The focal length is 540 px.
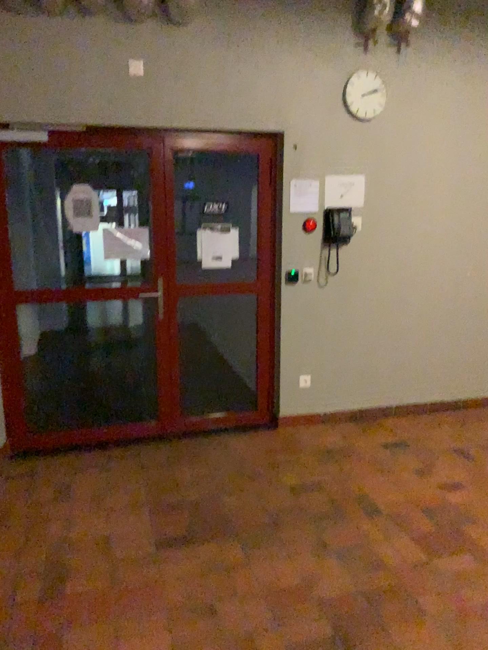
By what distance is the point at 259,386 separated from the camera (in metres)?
3.93

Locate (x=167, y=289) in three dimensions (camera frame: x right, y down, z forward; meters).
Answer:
(-0.52, -0.19, 3.71)

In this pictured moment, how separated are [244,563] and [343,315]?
6.68ft

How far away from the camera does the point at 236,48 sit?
135 inches

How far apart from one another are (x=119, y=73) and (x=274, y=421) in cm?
258

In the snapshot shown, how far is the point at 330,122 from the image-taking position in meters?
3.69

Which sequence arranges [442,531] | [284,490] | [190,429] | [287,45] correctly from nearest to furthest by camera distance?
[442,531], [284,490], [287,45], [190,429]

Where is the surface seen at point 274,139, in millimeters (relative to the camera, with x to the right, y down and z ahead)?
(211, -1191, 3615)

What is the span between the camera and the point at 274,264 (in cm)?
375

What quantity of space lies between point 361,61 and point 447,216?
1283 millimetres

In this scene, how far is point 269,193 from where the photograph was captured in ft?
12.1

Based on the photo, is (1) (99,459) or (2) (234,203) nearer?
(1) (99,459)

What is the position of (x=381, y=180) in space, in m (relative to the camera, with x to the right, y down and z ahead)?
(0.99, -0.98, 3.87)

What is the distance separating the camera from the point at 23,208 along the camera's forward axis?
345 centimetres

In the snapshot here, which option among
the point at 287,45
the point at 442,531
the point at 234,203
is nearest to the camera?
the point at 442,531

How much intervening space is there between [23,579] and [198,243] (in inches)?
89.5

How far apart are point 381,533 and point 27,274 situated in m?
2.64

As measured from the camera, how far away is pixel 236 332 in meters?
4.98

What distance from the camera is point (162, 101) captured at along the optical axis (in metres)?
3.40

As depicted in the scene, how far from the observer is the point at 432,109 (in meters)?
3.86

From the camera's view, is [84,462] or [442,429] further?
[442,429]

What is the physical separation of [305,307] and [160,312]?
1.03m

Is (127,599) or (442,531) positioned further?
(442,531)
